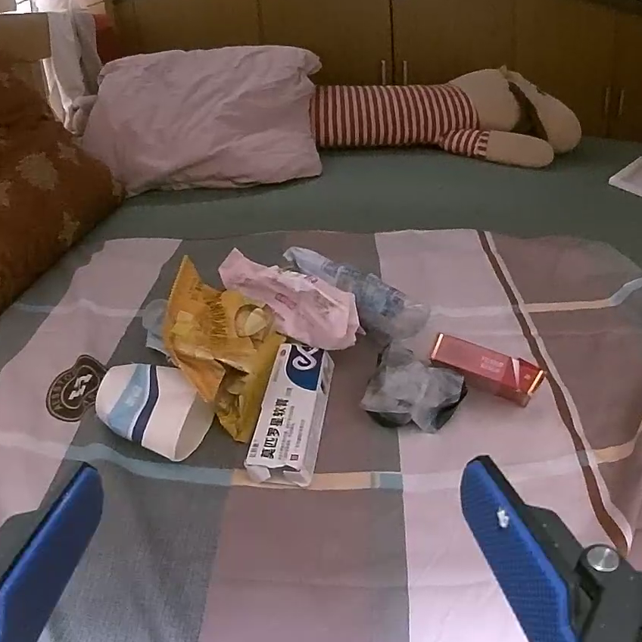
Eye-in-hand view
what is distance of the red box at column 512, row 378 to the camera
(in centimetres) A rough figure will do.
Close to 32 cm.

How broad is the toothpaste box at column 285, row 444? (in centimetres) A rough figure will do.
5 cm, roughly.

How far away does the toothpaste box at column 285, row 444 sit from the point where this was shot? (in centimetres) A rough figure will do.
Estimated at 33 cm.

